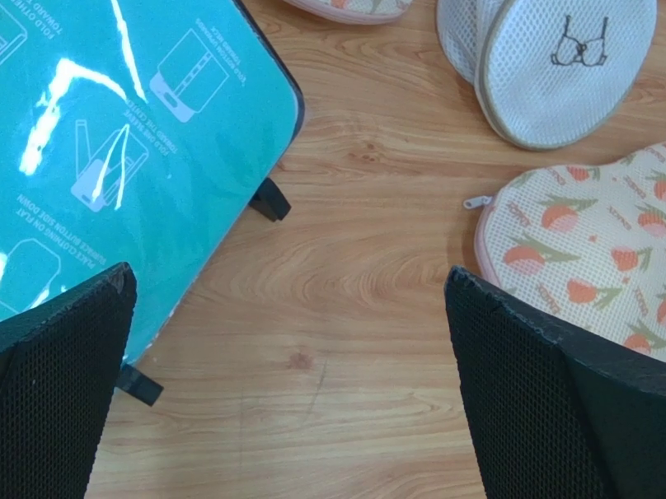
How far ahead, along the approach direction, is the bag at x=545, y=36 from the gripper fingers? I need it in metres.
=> I'd say 0.288 metres.
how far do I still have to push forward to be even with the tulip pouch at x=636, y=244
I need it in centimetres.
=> Roughly 15.5 centimetres.
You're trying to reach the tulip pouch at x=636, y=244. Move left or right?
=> I'm going with right.
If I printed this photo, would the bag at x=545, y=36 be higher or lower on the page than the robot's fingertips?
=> In the photo, the bag at x=545, y=36 appears higher than the robot's fingertips.
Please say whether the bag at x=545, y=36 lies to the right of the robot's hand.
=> Yes.
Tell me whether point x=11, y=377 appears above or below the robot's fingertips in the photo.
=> Point x=11, y=377 appears below the robot's fingertips in the photo.
